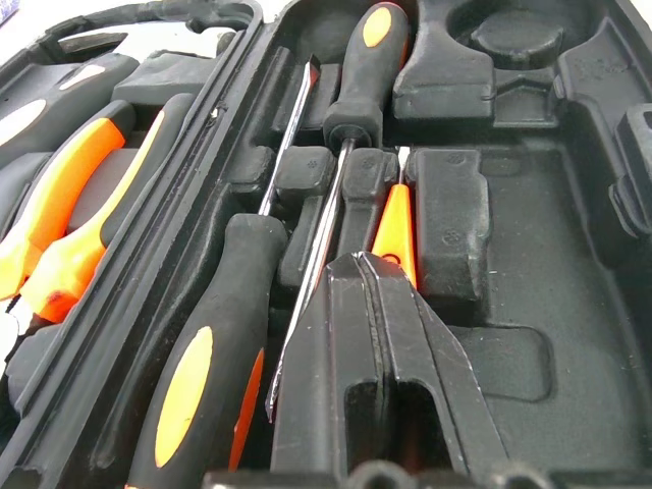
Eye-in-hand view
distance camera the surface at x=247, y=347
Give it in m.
0.10
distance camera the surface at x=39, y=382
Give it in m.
0.10
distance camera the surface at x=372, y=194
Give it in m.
0.12
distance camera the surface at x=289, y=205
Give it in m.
0.13
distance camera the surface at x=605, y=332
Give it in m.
0.10
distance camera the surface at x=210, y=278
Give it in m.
0.12
